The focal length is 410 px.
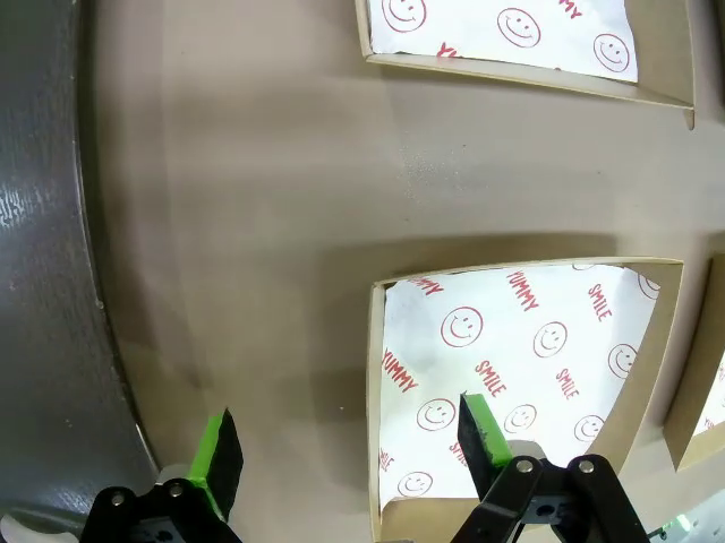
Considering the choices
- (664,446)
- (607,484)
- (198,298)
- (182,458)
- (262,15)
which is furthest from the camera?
(664,446)

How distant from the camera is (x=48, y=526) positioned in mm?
182

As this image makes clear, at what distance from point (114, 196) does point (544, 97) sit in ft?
0.556

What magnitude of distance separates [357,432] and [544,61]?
0.175 m

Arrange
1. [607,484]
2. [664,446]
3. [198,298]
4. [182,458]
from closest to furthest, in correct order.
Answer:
1. [607,484]
2. [198,298]
3. [182,458]
4. [664,446]

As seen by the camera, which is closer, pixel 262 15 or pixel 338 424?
pixel 262 15

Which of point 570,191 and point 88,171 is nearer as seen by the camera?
point 88,171

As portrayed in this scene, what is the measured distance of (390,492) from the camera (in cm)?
19.1

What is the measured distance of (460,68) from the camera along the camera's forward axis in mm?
119

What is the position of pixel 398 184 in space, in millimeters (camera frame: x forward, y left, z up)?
(145, -15, 34)

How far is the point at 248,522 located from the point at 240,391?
0.089 metres

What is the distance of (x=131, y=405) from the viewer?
157 mm

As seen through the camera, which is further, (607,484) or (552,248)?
(552,248)

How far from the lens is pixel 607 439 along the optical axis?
7.07 inches

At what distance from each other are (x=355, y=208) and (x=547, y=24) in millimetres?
106

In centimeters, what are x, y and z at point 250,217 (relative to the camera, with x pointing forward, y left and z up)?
(14.3, 3.7, 2.2)

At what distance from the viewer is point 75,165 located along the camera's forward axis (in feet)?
0.398

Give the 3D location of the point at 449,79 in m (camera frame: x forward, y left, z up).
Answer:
(0.134, -0.034, 0.073)

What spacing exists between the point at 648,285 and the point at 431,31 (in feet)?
0.467

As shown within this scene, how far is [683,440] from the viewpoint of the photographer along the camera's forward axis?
7.09 inches

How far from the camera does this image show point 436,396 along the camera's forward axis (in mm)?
175

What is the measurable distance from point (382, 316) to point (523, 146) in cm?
8.7

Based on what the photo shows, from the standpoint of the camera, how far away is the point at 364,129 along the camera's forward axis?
0.451 ft
